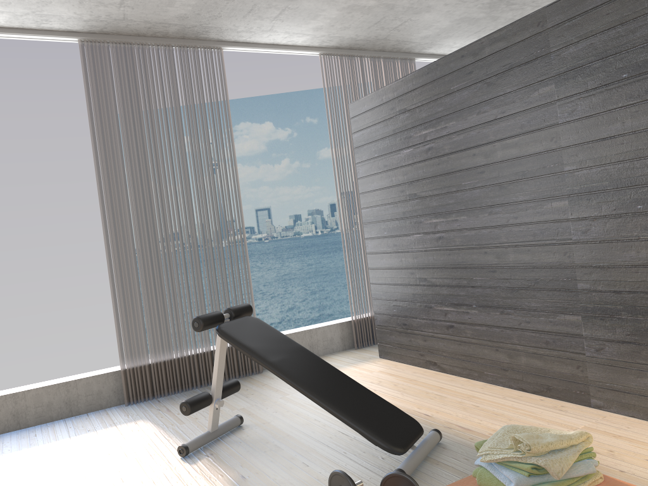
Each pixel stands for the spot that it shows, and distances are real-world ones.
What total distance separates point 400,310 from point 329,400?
1.85 meters

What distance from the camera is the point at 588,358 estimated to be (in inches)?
117

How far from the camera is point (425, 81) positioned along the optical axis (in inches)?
151

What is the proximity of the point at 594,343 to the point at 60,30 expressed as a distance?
4020 millimetres

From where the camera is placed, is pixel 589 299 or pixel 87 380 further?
pixel 87 380

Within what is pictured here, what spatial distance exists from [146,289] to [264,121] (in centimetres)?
3063

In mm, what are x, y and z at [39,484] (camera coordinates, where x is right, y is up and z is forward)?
(-1454, -1234, 2869)

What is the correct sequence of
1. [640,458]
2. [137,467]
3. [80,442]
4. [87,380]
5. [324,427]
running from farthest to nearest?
[87,380] > [80,442] > [324,427] > [137,467] > [640,458]

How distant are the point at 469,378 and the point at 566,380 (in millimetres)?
785

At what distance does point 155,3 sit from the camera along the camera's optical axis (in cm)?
377

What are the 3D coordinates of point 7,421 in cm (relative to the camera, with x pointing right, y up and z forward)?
(-218, -123, 386)

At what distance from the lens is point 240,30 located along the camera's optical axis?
14.5 ft

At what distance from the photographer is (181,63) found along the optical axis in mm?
4481

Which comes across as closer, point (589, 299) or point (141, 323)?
point (589, 299)

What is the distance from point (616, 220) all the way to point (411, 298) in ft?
5.80

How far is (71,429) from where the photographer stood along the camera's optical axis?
3.75m

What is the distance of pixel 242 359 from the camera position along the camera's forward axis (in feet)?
15.2

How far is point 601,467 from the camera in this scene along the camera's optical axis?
2.31 m

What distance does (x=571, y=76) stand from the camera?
9.41 feet

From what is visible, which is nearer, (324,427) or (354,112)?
(324,427)

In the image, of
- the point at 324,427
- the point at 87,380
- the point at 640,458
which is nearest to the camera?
the point at 640,458

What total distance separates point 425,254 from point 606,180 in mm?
1485

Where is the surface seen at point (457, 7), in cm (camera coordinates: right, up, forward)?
(107, 189, 450)
